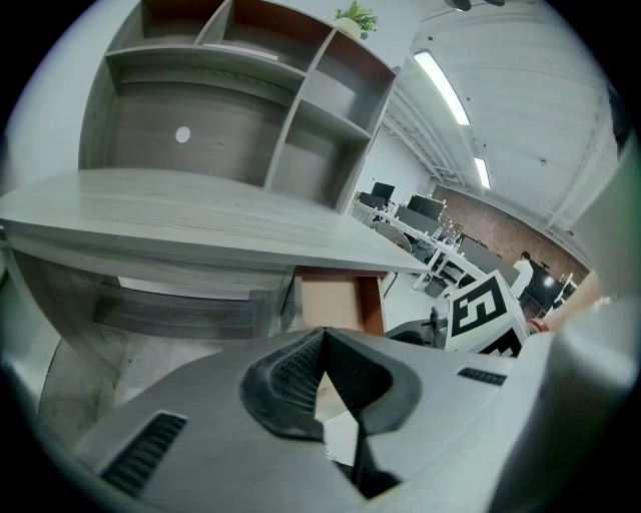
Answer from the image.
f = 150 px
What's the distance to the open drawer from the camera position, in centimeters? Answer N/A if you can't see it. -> Around 30 centimeters.
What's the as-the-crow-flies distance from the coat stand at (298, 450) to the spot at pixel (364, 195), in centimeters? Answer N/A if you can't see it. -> N/A
